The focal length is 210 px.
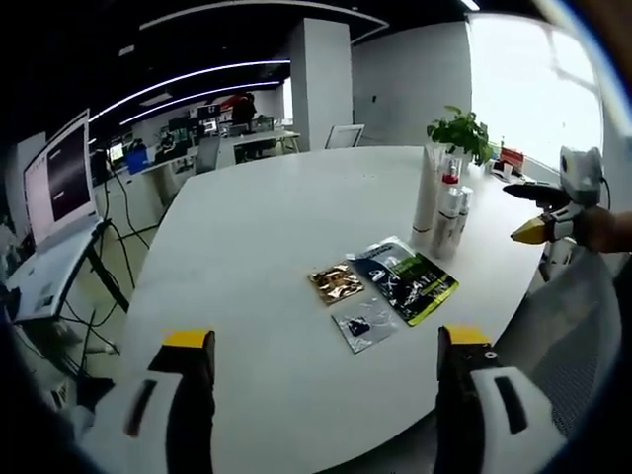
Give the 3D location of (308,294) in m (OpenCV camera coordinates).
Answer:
(-0.016, 0.082, 0.283)

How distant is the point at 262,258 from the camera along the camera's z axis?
14.01 inches

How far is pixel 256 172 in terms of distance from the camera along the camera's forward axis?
83.5 centimetres

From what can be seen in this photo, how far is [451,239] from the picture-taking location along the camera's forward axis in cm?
30.6

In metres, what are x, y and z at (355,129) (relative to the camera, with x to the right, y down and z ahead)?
(0.255, -0.769, 1.360)

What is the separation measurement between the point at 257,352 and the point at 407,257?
270 mm

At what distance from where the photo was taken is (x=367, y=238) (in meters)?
0.39

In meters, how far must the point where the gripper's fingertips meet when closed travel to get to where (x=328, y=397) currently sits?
0.12

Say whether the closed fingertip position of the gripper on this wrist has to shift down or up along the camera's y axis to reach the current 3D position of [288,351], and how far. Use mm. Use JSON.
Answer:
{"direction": "down", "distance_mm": 81}

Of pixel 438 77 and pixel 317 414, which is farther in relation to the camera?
pixel 438 77

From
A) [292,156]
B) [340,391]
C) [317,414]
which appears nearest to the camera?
[317,414]

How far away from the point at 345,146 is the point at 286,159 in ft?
2.10

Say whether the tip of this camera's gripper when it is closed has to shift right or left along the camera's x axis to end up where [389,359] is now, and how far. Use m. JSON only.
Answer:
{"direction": "right", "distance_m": 0.080}

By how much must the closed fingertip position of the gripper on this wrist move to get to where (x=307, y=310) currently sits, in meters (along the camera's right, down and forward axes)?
(-0.013, 0.047, 0.135)

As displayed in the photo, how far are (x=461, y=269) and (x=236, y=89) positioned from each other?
20.775 feet

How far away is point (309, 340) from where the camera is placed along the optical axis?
0.731 ft

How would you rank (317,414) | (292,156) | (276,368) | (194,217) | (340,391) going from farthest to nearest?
1. (292,156)
2. (194,217)
3. (276,368)
4. (340,391)
5. (317,414)

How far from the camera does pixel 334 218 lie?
0.46 m

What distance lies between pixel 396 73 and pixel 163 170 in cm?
356.5

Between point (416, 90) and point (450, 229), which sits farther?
point (416, 90)

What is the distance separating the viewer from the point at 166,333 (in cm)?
21.3

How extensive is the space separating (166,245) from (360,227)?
1.488ft

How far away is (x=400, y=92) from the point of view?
2416 millimetres

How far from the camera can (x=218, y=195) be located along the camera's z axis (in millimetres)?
638

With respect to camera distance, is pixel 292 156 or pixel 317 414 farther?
pixel 292 156

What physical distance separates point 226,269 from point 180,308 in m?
0.11

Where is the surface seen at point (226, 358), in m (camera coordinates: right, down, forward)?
(-0.110, 0.145, 0.196)
